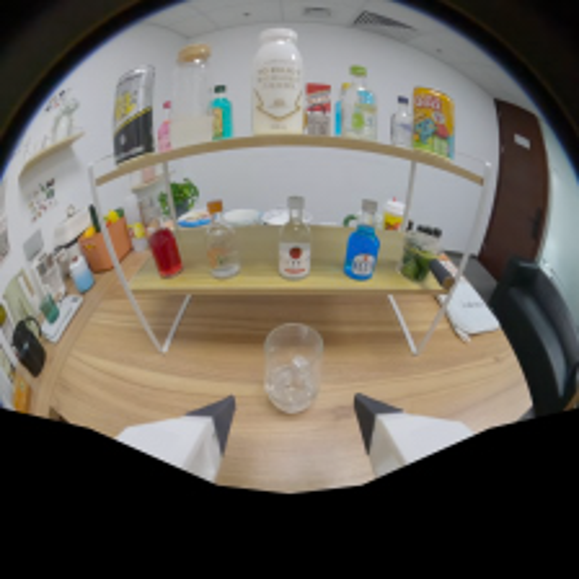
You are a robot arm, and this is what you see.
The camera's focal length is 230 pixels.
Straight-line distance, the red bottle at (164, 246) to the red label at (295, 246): 17.0 cm.
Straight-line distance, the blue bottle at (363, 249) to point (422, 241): 8.1 cm.
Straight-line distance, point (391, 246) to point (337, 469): 36.0 cm.
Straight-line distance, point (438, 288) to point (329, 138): 24.2 cm.
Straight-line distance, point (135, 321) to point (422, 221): 252.1 cm.
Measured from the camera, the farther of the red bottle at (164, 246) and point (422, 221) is point (422, 221).
